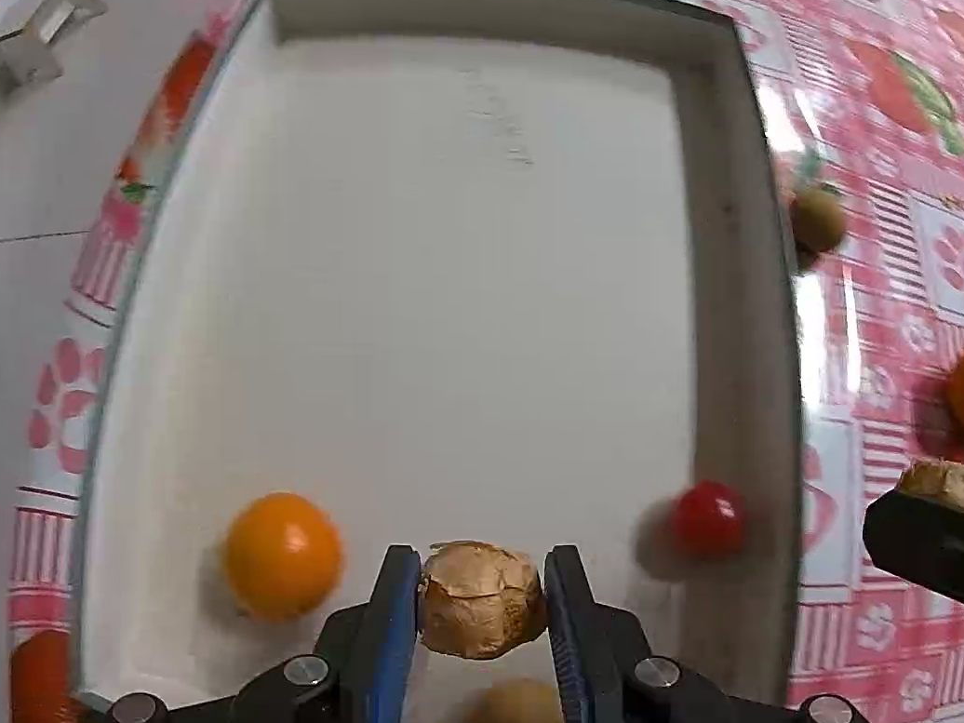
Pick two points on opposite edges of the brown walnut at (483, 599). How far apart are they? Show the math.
Actual span ≈ 2.4 cm
Edge pixels: (483, 542), (483, 661)
Span in pixels = 661 − 542 = 119 px
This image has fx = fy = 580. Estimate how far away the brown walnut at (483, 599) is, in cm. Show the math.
Depth = focal length × actual span / span in pixels = 580 × 2.4 / 119 = 11.7 cm
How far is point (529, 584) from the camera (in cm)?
11.3
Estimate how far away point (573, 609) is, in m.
0.098
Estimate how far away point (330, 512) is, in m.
0.175
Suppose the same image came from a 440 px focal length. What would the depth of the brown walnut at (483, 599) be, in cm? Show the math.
Depth = focal length × actual span / span in pixels = 440 × 2.4 / 119 = 8.9 cm
